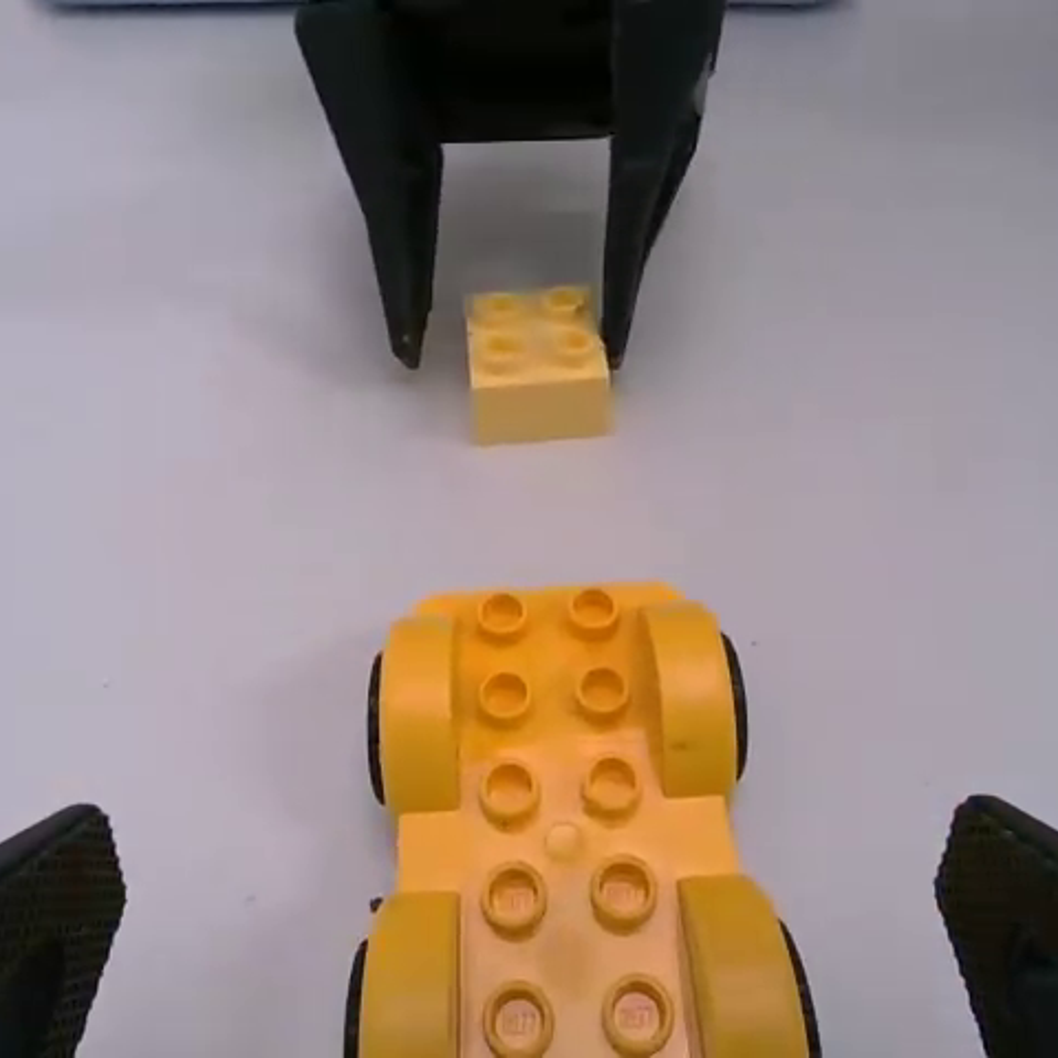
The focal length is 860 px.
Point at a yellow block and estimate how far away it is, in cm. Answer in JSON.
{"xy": [541, 380], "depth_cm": 19.7}
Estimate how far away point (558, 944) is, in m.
0.118
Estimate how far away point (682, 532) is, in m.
0.191
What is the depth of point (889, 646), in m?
0.171
